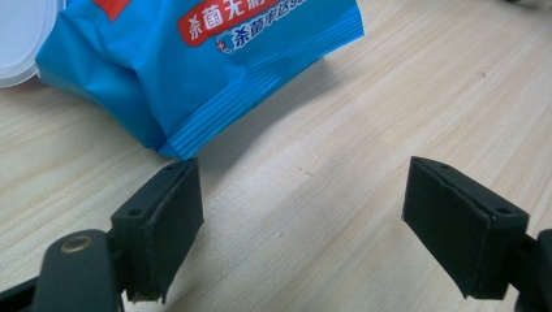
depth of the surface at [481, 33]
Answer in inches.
8.1 inches, roughly.
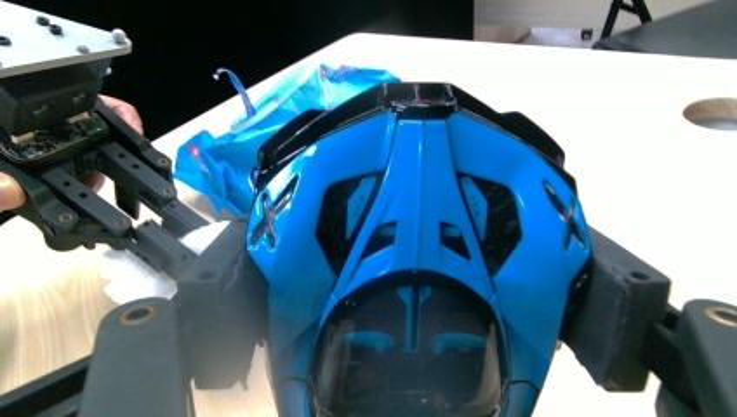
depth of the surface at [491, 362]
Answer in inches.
2.7 inches, roughly.
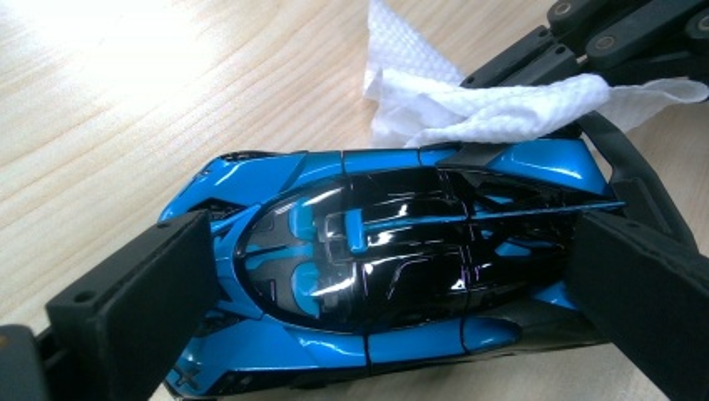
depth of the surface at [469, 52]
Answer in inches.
6.7 inches, roughly.
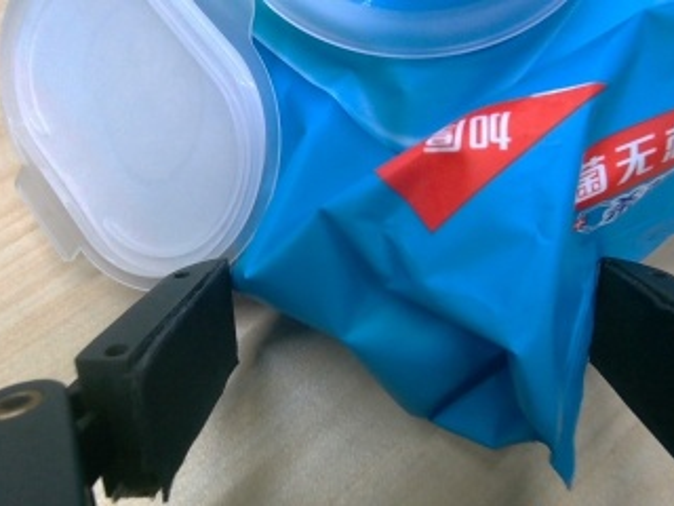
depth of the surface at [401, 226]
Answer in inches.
2.9 inches, roughly.
